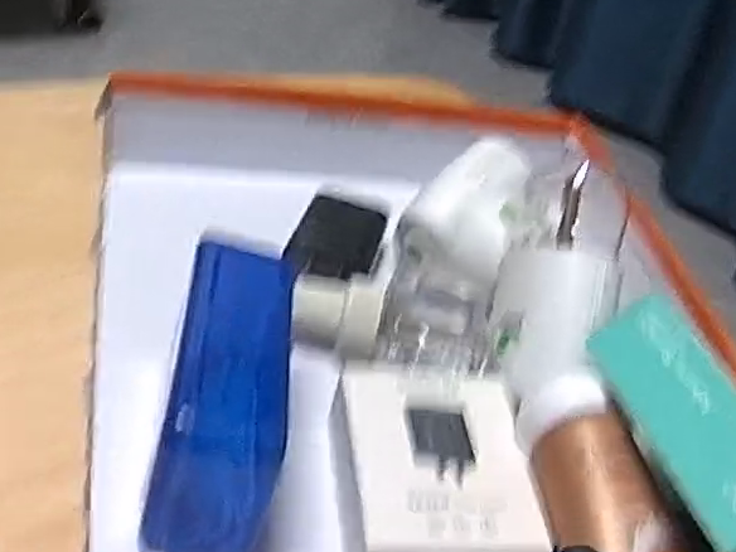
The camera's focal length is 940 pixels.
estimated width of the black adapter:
3.3 cm
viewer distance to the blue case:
25.2 cm
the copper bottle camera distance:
26.6 cm
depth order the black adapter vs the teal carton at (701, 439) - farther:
The black adapter
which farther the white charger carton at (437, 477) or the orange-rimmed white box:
The orange-rimmed white box
